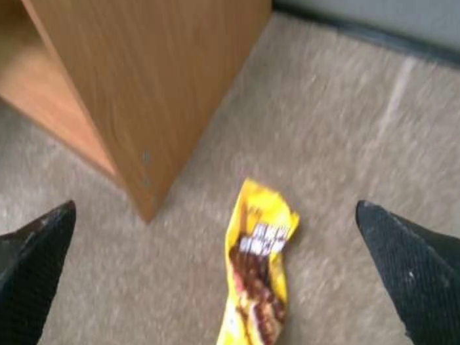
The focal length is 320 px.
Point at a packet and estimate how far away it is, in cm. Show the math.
Pixel: (252, 287)
Endpoints: (227, 298), (286, 308)
Size in the image = sqrt((286 - 227)**2 + (308 - 298)**2) = 60 px
True size ~ 5.4 cm
Distance = focal length * true size / size in the image = 320 * 5.4 / 60 = 28.8 cm
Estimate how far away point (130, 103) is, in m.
0.285
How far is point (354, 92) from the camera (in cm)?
37.3
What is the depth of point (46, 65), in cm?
46.0
